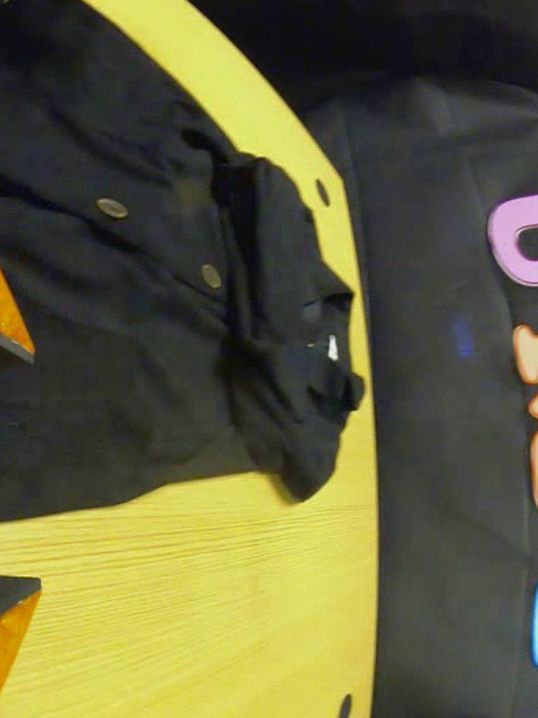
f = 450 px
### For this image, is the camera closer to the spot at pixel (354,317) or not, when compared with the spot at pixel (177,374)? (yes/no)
no

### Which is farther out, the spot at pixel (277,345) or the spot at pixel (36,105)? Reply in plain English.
Farther: the spot at pixel (277,345)

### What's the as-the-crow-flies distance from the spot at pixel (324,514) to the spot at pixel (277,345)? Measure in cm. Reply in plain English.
Around 27.1 cm.

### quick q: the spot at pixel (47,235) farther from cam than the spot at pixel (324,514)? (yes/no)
no

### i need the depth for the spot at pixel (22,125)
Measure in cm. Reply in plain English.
I'd say 22.4 cm.

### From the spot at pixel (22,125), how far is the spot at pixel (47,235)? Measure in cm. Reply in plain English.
Looks like 8.8 cm.

